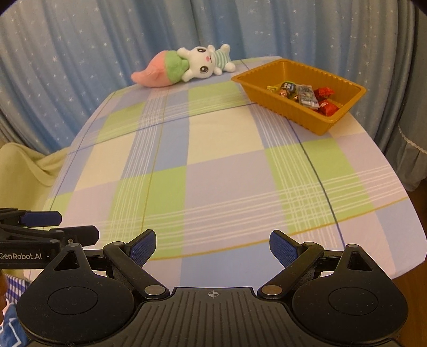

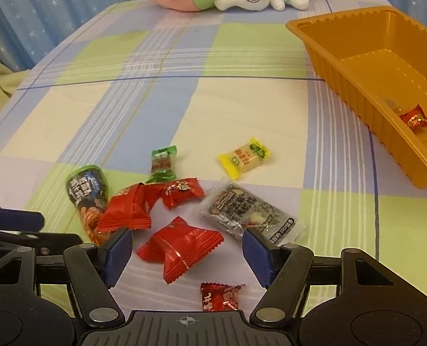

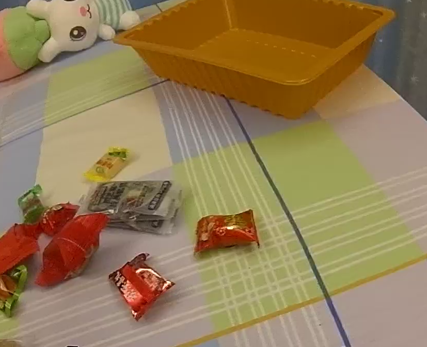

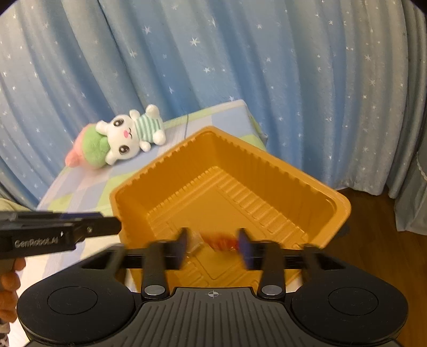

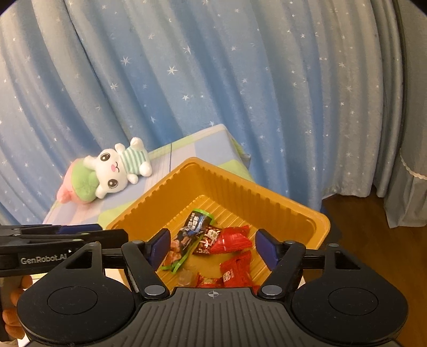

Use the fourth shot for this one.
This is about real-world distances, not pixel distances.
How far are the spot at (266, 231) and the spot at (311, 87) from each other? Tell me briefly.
Just about 60.1 cm.
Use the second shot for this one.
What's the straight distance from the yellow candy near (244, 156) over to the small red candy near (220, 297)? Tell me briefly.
Estimated: 13.4 cm.
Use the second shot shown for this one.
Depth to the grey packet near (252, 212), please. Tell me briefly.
Maybe 22.2 cm.
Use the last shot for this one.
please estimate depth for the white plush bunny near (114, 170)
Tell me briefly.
It's 48.3 cm away.
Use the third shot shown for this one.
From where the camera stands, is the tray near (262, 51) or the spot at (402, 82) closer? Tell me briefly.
The tray near (262, 51) sits closer.
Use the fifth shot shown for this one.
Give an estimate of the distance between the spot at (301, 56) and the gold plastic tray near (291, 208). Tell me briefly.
Roughly 56.5 cm.
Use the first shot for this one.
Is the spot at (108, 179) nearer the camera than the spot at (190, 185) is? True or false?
false
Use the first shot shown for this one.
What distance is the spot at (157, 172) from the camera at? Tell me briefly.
Its depth is about 37.4 cm.
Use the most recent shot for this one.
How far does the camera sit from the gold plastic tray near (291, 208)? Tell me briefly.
I'd estimate 21.0 cm.
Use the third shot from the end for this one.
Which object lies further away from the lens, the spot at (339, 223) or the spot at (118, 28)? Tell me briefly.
The spot at (118, 28).
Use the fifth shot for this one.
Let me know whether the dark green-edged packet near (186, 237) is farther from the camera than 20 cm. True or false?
true
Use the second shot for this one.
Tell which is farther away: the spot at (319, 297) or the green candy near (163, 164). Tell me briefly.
The green candy near (163, 164) is the farther one.
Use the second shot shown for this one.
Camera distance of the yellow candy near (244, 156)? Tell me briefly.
About 27.0 cm.
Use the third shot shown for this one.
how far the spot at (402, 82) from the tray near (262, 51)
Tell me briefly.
Roughly 97.0 cm.
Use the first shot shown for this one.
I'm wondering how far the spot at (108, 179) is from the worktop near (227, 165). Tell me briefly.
Best guess: 25.9 cm.
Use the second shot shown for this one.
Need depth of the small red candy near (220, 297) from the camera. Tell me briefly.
Its depth is about 18.9 cm.
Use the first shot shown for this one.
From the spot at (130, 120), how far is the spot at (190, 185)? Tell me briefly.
Somewhere around 35.3 cm.
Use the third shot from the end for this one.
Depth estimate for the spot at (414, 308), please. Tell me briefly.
The spot at (414, 308) sits about 20.4 cm away.
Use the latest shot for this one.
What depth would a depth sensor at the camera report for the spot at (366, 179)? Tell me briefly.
I'd say 91.0 cm.
